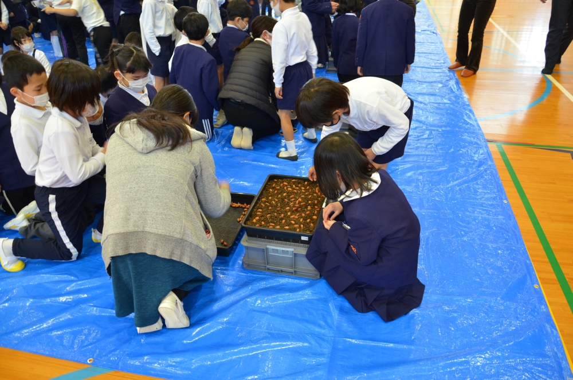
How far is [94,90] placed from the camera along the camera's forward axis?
6.91 feet

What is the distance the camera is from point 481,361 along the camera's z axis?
5.63ft

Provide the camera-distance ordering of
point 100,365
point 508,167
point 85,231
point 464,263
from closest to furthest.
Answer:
point 100,365 < point 464,263 < point 85,231 < point 508,167

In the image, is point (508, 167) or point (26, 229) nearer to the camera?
point (26, 229)

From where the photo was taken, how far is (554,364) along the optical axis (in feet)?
5.53

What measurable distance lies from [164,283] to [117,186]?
19.5 inches

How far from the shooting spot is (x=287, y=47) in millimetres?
3072

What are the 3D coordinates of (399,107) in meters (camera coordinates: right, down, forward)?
(0.69, -0.50, 2.39)

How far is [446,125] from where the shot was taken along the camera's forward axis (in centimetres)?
375

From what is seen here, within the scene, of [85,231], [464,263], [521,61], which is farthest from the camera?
[521,61]

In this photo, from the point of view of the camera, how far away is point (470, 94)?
457 centimetres

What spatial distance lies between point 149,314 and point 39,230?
1101mm

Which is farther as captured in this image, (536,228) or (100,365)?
(536,228)

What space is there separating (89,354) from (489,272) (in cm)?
207

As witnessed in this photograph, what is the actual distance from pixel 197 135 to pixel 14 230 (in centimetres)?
171

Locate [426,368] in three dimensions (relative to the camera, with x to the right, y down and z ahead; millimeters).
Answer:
(606, 769, 1694)

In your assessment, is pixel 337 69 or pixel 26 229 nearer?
pixel 26 229

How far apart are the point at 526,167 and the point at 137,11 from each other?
4.54 metres

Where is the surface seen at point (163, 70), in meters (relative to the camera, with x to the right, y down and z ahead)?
(-1.30, -1.26, 4.14)

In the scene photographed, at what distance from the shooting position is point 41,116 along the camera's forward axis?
2.29m

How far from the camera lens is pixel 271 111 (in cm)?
348

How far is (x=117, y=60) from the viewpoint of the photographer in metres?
2.56

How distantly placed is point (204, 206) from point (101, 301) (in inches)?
29.9
